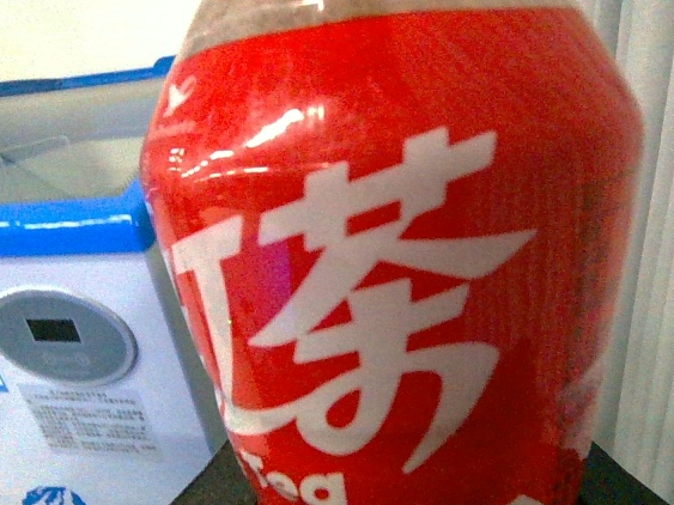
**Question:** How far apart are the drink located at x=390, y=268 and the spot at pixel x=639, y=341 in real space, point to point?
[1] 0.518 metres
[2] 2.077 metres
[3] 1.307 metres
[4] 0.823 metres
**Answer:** 1

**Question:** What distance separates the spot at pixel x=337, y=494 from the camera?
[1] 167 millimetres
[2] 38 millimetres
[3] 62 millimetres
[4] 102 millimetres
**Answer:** 3

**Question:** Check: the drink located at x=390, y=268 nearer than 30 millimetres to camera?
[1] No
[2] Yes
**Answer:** 1

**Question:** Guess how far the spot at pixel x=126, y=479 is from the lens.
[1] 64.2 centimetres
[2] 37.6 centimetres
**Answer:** 2

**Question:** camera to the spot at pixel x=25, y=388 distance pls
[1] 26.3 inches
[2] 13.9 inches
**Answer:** 2

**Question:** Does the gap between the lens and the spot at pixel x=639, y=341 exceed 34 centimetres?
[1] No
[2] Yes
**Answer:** 2

